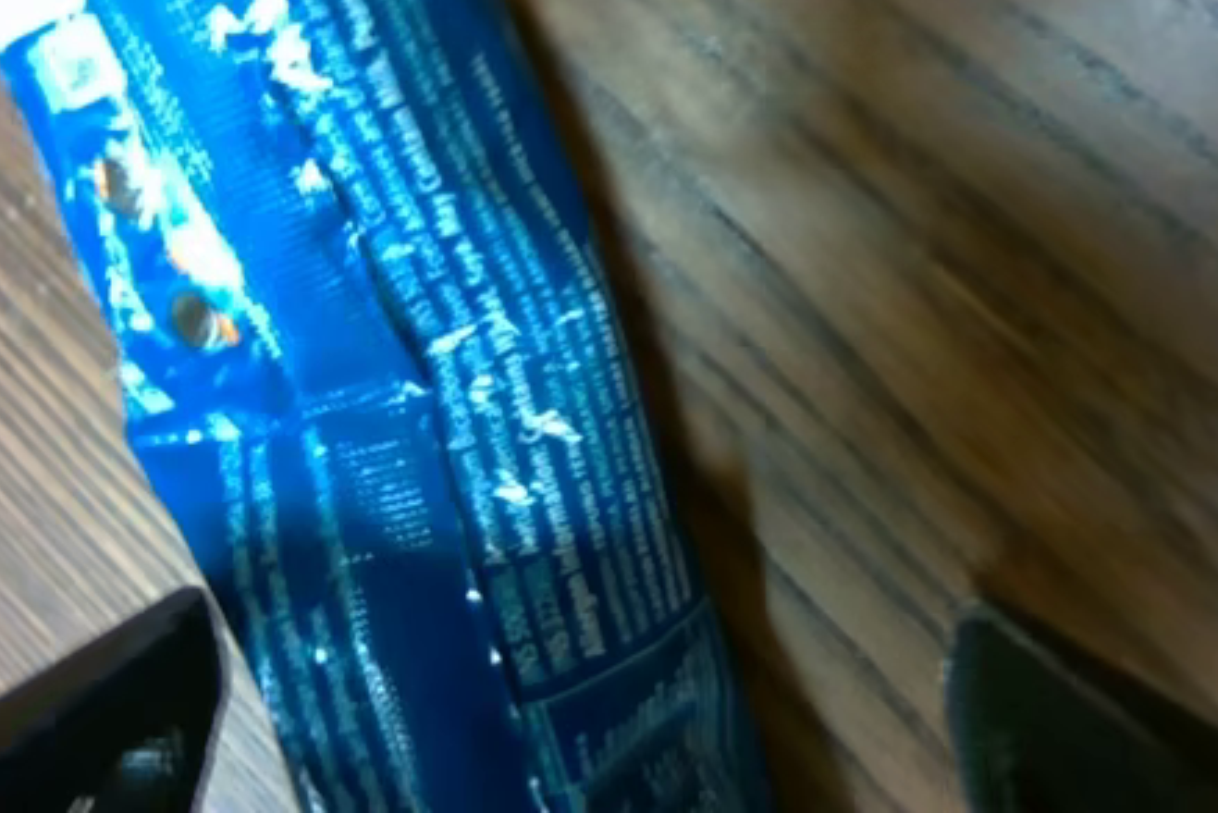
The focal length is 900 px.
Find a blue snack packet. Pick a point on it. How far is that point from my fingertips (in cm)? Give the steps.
Where the fingertips would meet: at (578, 639), depth ≈ 9.5 cm
Blue snack packet: at (234, 6), depth ≈ 7.9 cm
Forward = object depth - fingertip depth = 7.9 - 9.5 = -1.6 cm
Right of the fingertips ≈ -3.0 cm
Down from the fingertips ≈ -6.1 cm
Distance = √(forward² + right² + down²) = √((-1.6)² + (-3.0)² + (-6.1)²) = 7.0 cm
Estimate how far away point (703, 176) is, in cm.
9.5
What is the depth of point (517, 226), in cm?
8.4
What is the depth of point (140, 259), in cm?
8.5
